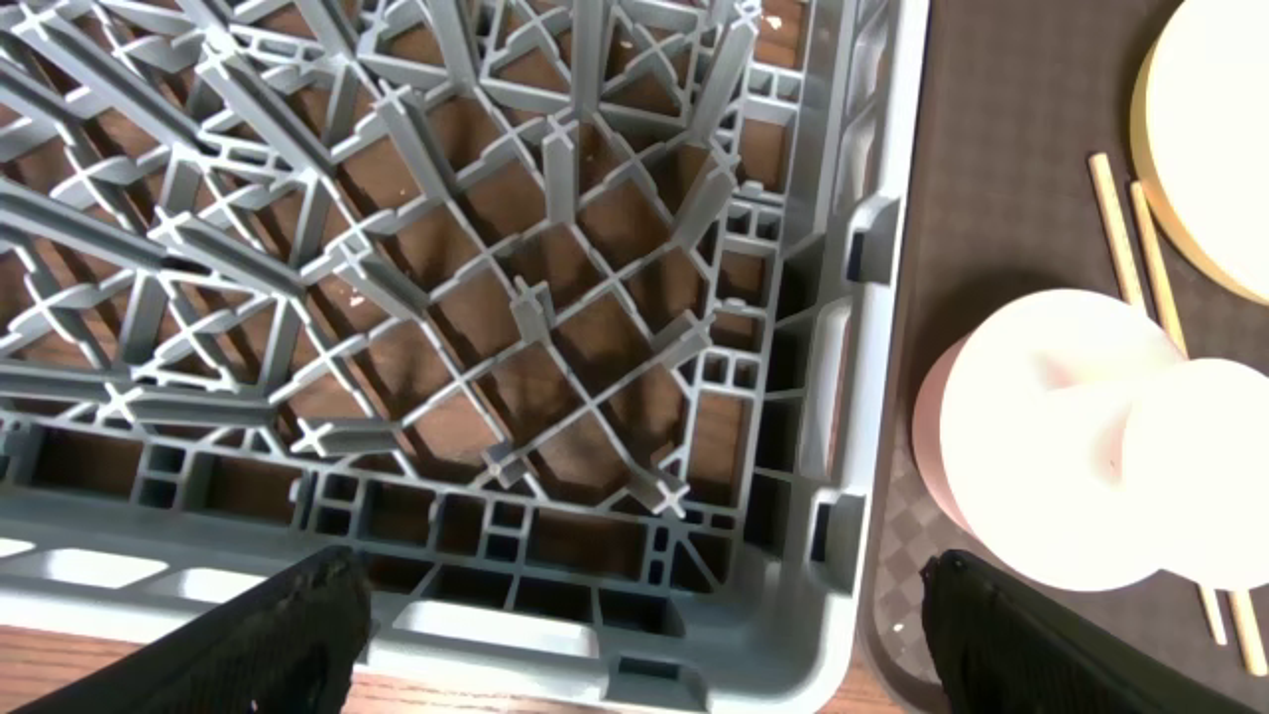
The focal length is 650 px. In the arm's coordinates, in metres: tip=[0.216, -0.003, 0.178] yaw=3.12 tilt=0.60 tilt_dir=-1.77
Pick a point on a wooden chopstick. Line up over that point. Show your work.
Wooden chopstick: at (1160, 286)
Going straight down, the gripper lands at: (584, 493)
Error right in the image ≈ 0.279 m
Error up in the image ≈ 0.100 m
Image right, in the arm's axes = (cos(yaw), sin(yaw)) = (cos(3.12), sin(3.12)) = (-1.000, 0.022)
Image up, in the arm's axes = (-sin(yaw), cos(yaw)) = (-0.022, -1.000)
Move = error right × image right + error up × image up = 0.279 × (-1.000, 0.022) + 0.100 × (-0.022, -1.000) = (-0.281, -0.094) m
Target = tip + move = (0.216, -0.003) + (-0.281, -0.094) = (-0.065, -0.097) m
Length of the move = √((-0.281)² + (-0.094)²) = 0.296 m
Already lined up (within 0.02 m)? 0.296 ≥ 0.02, so no
